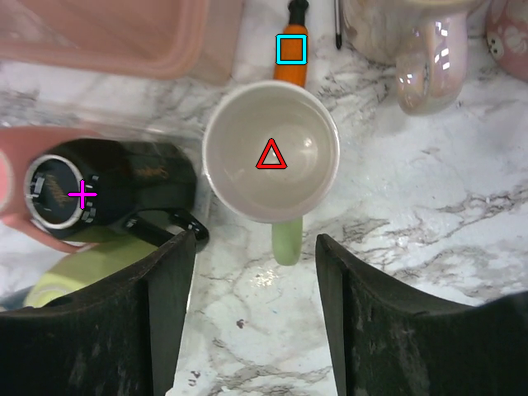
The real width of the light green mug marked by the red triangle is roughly 0.078 meters.
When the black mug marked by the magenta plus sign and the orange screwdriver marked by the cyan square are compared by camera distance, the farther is the orange screwdriver.
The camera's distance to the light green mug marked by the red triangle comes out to 0.285 meters.
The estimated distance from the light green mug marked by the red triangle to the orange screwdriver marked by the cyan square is 0.084 meters.
